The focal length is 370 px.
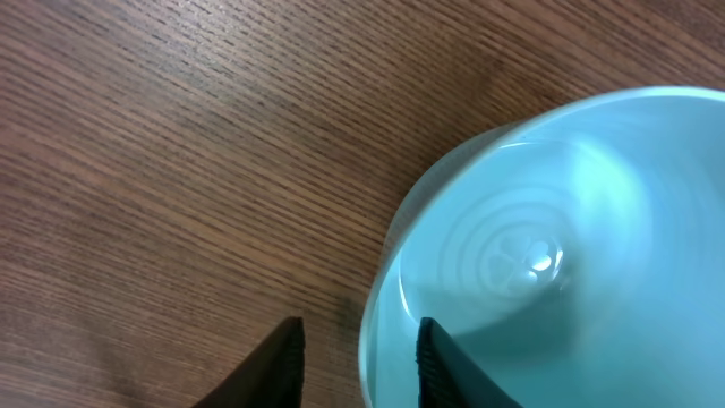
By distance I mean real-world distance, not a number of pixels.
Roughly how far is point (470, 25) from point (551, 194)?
6.2cm

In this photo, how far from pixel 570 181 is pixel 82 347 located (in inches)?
7.30

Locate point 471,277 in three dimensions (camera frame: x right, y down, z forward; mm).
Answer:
(40, 26, 135)

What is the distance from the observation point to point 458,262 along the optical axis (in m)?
0.133

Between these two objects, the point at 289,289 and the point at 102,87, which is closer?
the point at 102,87

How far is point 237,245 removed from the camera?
0.127 meters

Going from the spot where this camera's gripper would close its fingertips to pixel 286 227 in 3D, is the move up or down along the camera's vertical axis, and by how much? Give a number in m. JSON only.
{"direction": "up", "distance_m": 0.026}

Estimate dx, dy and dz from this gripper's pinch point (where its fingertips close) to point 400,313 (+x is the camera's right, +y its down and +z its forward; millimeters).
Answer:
(15, 6, 39)

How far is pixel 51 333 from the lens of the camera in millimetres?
132

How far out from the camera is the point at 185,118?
0.113m

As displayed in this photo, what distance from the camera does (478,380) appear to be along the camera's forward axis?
6.2cm

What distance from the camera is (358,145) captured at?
0.120 meters

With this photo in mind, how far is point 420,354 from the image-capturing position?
3.68 inches

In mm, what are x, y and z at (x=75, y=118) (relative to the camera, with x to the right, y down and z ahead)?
(-88, -26, 111)

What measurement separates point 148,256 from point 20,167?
46 mm

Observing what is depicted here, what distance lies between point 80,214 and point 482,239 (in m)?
0.136

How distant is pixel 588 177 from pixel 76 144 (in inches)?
6.57

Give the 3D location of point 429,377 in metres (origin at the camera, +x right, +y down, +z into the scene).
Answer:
(0.015, 0.038, 0.081)

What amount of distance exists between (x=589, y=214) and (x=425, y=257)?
6.1cm

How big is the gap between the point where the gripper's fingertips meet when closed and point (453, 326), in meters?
0.059

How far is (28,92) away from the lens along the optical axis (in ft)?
0.353

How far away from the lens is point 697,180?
108 mm

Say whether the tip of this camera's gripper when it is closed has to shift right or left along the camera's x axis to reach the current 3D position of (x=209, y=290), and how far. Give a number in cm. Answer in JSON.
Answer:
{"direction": "left", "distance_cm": 5.4}

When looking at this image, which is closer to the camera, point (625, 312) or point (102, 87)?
point (102, 87)
